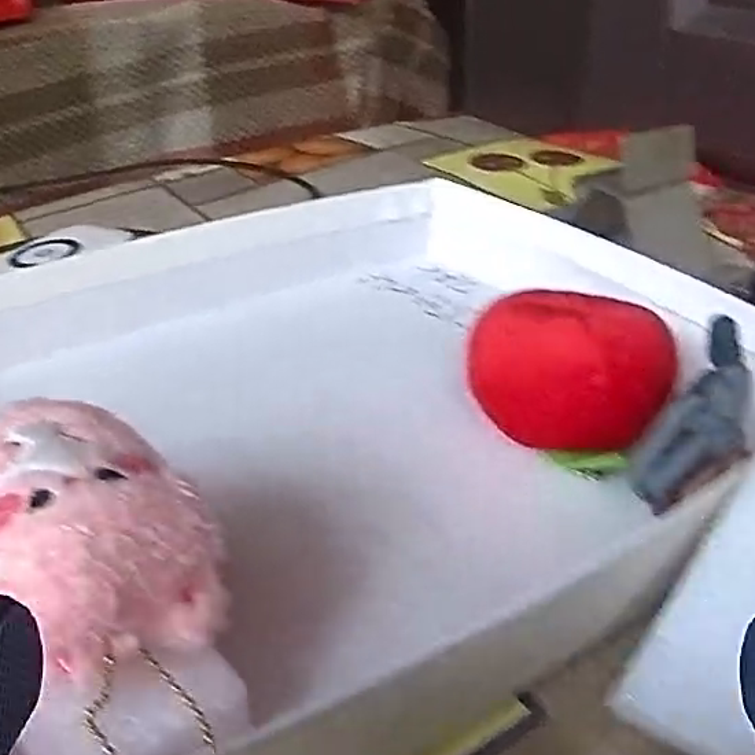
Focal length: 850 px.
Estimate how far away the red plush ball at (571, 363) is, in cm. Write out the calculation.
Physical size ≈ 5.0 cm
Edges: (566, 450), (576, 293)
Size in pixels = √((576 − 566)² + (450 − 293)²) = 157 px
Distance from the camera = focal length × physical size / size in pixels = 850 × 5.0 / 157 = 27.1 cm
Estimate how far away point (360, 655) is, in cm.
20.2
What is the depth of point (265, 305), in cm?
37.5
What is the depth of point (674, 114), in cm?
81.7
